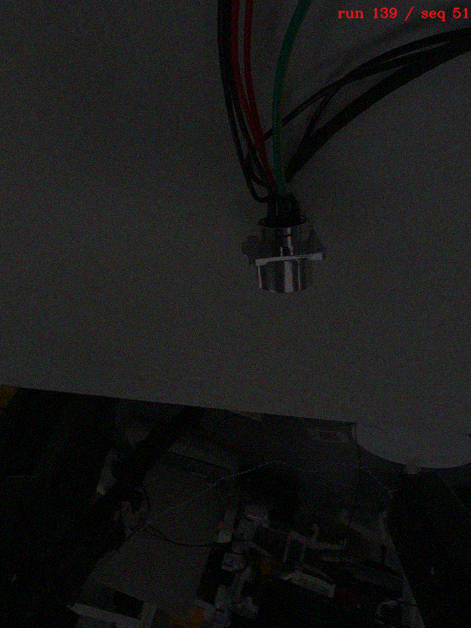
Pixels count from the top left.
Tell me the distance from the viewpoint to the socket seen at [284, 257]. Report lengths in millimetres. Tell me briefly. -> 157 mm from the camera.
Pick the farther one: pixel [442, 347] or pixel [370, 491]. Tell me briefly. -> Pixel [370, 491] is the farther one.
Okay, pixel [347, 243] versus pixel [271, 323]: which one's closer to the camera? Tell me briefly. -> It looks like pixel [347, 243] is nearer.
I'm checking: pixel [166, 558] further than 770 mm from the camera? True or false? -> True
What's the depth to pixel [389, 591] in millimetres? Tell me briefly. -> The camera is 2283 mm from pixel [389, 591].
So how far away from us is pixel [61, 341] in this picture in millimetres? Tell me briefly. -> Maybe 333 mm.
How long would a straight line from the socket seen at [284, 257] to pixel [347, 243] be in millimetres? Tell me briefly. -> Looks like 37 mm.
